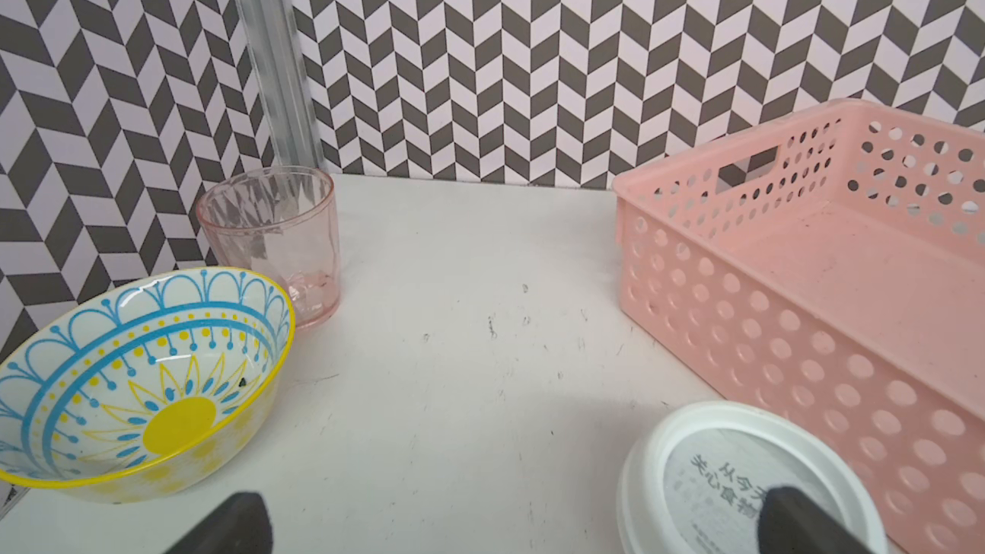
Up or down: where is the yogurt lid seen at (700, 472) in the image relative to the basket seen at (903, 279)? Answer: Down.
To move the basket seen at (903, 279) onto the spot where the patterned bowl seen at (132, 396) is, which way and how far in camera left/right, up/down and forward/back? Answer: Left by 45.3 centimetres / down by 4.2 centimetres / back by 9.3 centimetres.
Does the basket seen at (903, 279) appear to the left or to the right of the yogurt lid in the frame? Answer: Right.
